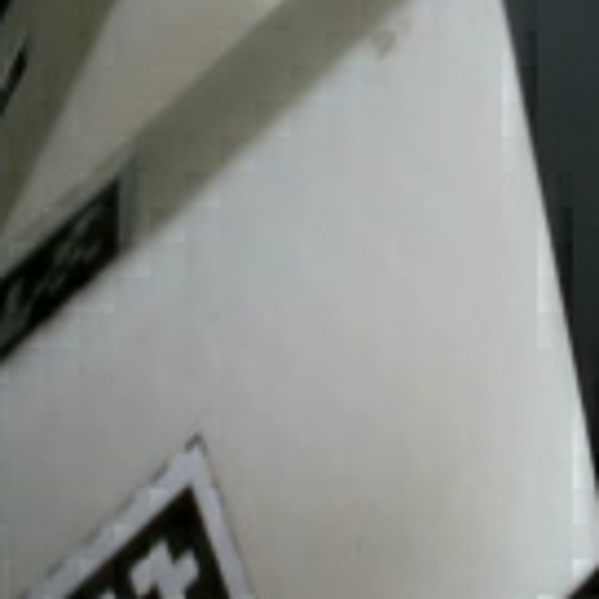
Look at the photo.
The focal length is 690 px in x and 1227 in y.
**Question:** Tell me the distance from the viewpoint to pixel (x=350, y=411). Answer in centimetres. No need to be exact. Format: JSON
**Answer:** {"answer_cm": 9}

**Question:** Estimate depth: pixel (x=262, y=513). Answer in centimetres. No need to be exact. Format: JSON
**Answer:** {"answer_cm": 9}

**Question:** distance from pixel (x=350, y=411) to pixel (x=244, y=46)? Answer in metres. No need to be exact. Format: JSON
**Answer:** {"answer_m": 0.04}

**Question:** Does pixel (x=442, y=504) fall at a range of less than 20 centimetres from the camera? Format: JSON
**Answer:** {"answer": true}

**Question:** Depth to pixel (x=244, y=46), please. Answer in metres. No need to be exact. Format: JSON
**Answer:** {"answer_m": 0.11}

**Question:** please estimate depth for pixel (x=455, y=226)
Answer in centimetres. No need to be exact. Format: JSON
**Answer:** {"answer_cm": 9}

